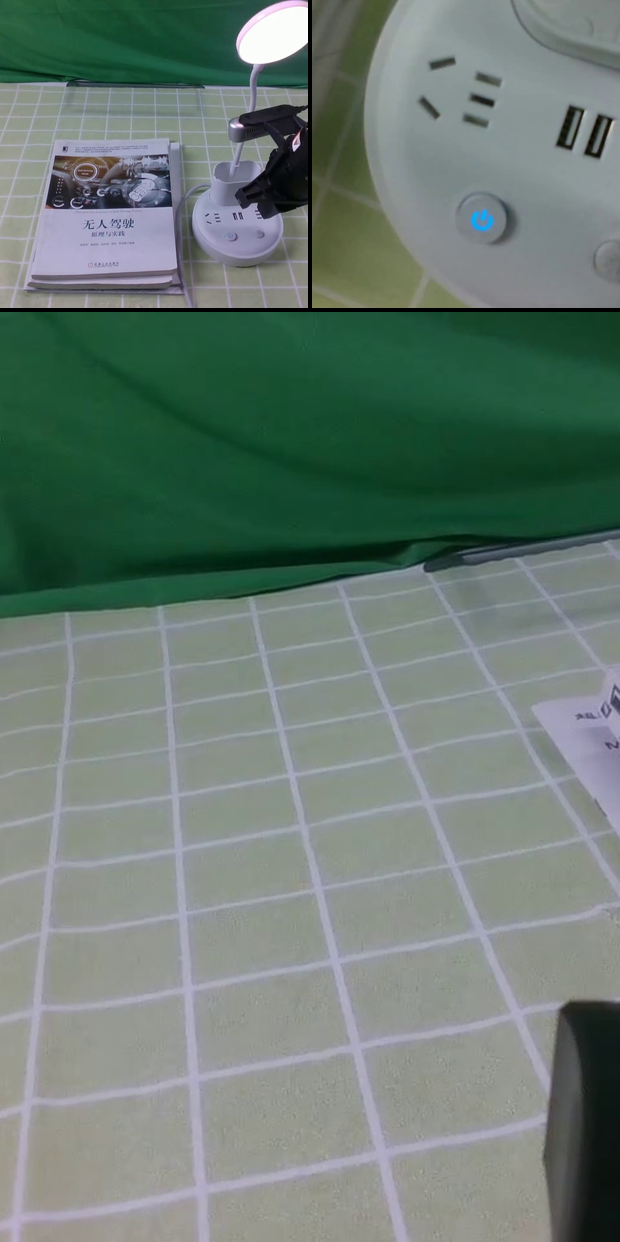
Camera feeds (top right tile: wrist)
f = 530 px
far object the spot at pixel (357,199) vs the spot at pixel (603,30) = spot at pixel (357,199)
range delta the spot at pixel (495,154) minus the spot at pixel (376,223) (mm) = -42
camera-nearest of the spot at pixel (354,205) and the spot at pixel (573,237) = spot at pixel (573,237)
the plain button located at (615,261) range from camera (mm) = 159
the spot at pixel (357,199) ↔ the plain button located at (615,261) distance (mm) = 95
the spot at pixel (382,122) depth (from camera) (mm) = 162
